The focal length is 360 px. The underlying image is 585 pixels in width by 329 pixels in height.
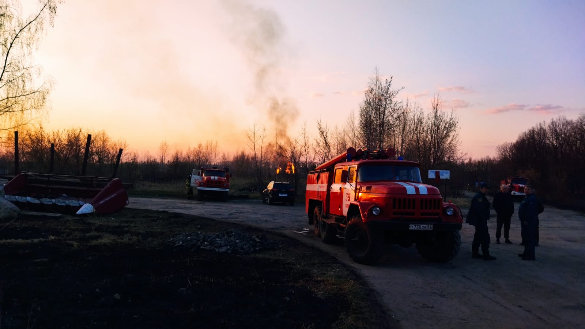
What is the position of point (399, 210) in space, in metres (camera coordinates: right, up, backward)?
(2.35, -1.01, -8.00)

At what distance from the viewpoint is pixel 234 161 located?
76188 millimetres

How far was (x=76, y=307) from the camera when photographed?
4.64m

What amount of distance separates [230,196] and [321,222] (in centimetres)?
2076

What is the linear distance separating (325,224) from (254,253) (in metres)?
3.23

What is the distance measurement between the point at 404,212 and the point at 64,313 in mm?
6378

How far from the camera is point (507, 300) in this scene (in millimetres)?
6090

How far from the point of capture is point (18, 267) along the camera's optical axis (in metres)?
6.38

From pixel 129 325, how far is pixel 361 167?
666 cm

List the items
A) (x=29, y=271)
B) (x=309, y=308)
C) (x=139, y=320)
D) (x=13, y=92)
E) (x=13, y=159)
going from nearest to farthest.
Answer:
(x=139, y=320)
(x=309, y=308)
(x=29, y=271)
(x=13, y=92)
(x=13, y=159)

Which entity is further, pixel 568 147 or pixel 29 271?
pixel 568 147

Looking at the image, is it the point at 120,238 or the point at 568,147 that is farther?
the point at 568,147

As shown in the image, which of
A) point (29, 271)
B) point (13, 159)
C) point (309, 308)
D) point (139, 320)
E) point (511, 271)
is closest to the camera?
point (139, 320)

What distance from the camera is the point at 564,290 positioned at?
6668 mm

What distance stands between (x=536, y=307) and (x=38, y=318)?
697 cm

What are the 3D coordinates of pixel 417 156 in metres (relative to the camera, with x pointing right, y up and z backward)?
(10.21, 0.67, -29.73)

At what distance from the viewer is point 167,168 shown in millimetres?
55031

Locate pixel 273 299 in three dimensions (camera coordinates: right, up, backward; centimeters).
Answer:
(-28, -199, -540)

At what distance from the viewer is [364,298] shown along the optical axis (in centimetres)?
570

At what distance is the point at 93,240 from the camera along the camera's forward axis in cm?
945

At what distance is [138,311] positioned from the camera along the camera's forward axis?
4.61 meters

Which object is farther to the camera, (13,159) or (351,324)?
(13,159)

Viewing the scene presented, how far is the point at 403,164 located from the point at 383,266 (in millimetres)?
2684
